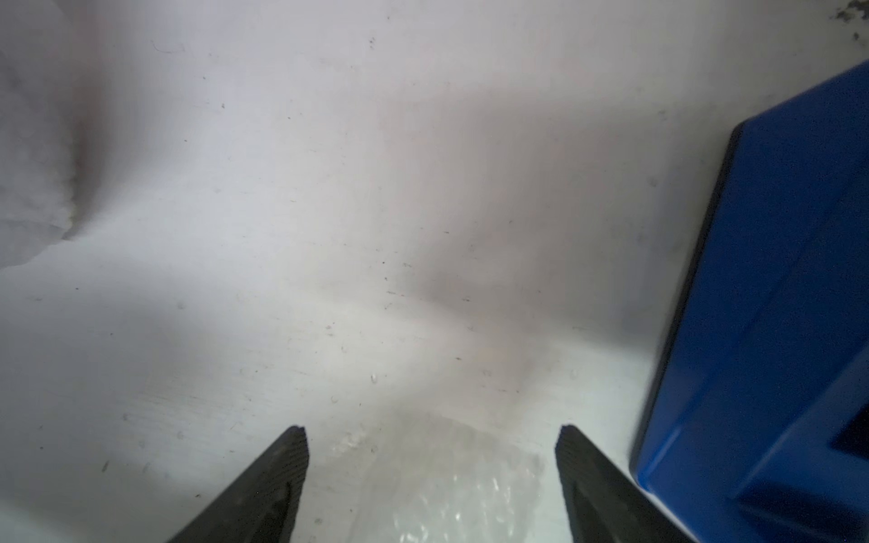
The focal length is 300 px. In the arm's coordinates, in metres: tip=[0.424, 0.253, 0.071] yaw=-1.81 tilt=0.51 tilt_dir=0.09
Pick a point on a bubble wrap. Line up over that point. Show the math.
Bubble wrap: pixel (451, 487)
Spot straight below the gripper: (453, 382)
Offset right in the image ~ -0.001 m
Offset up in the image ~ -0.050 m
Image right, in the arm's axes = (cos(yaw), sin(yaw)) = (cos(-1.81), sin(-1.81)) = (-0.237, -0.972)
Image up, in the arm's axes = (-sin(yaw), cos(yaw)) = (0.972, -0.237)
Move = offset right * image right + offset up * image up = -0.001 * (-0.237, -0.972) + (-0.050) * (0.972, -0.237) = (-0.048, 0.013) m
New position = tip + move = (0.424, 0.253) + (-0.048, 0.013) = (0.376, 0.266) m
Distance to move = sqrt((-0.048)**2 + 0.013**2) = 0.050 m
Lined up before the move (within 0.02 m)? 0.050 >= 0.02, so no
